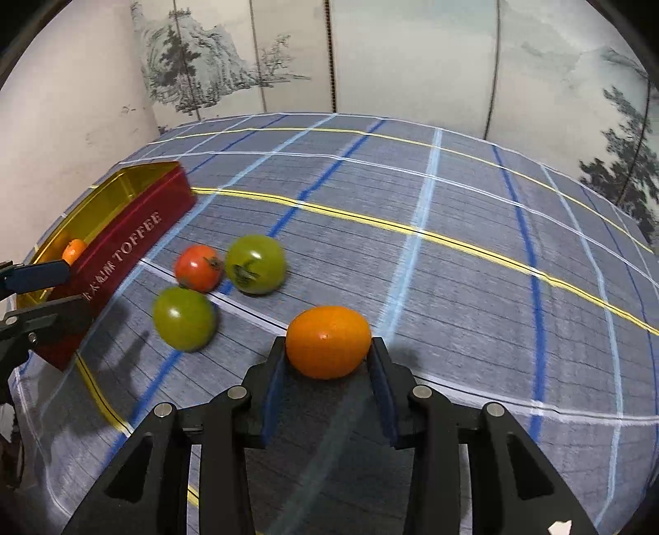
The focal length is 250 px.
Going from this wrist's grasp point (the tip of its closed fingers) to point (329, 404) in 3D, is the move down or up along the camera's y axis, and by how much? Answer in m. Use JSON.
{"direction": "down", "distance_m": 0.024}

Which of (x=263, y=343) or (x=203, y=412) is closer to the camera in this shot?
(x=203, y=412)

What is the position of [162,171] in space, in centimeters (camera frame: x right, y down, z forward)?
(-18.9, -12.4, 22.7)

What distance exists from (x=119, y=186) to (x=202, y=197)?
174 mm

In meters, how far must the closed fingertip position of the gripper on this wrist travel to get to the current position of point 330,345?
0.032

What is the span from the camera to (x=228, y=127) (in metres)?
0.447

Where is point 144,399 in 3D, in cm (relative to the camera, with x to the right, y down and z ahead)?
(-10.9, 7.2, 10.9)

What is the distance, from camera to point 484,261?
162 mm

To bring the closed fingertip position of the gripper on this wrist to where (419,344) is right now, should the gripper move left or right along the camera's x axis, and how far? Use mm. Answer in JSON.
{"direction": "right", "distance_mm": 49}

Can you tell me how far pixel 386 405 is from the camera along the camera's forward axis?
77 mm

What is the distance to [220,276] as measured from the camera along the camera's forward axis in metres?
0.157

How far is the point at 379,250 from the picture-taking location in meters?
0.174

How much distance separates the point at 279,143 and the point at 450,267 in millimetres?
299

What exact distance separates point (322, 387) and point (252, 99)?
129.5cm

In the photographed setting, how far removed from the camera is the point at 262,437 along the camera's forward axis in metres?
0.063

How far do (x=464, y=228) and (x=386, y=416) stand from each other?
0.563 feet

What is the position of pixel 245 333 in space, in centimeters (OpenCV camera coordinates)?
(-4.7, 3.1, 13.9)

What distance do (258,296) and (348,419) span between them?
91 mm

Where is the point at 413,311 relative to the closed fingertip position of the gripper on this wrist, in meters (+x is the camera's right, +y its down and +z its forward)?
(0.049, -0.018, 0.012)

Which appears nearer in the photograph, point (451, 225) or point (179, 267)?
point (179, 267)

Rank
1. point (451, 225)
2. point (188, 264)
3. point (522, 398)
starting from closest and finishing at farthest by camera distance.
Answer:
point (522, 398), point (188, 264), point (451, 225)

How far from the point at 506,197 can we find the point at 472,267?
0.142m

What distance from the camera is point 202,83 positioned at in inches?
36.71

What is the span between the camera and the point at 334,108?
0.710 meters

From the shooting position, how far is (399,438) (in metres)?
0.063

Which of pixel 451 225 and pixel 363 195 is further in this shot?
pixel 363 195

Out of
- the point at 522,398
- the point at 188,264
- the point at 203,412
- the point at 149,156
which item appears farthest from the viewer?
the point at 149,156
